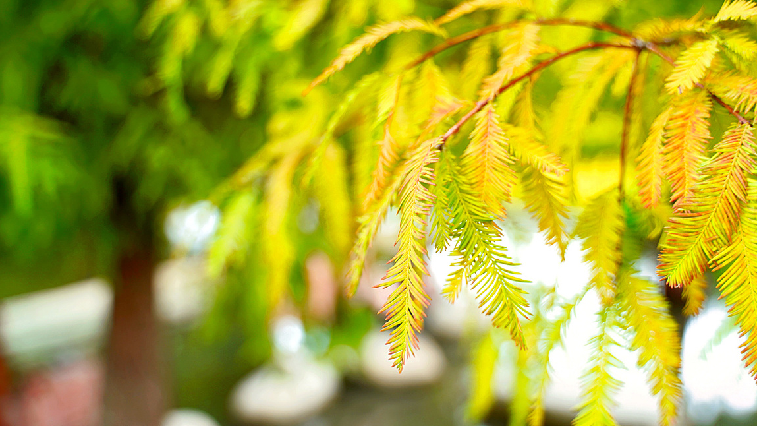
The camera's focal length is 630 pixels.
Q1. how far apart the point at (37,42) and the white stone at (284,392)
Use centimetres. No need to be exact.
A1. 188 centimetres.

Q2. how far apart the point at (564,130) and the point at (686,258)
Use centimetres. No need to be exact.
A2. 22 centimetres.

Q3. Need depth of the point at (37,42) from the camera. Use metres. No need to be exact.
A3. 1.10 metres.

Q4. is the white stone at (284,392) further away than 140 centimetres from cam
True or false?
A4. True.

